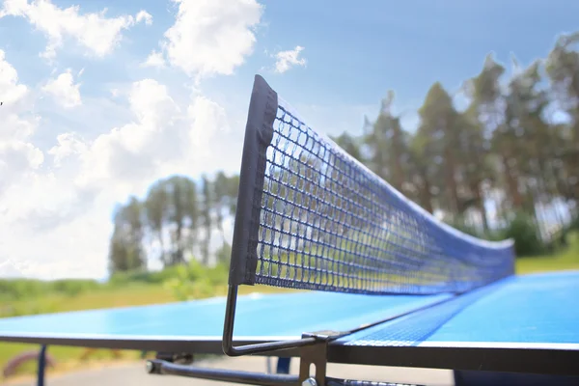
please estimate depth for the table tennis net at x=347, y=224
1182 mm
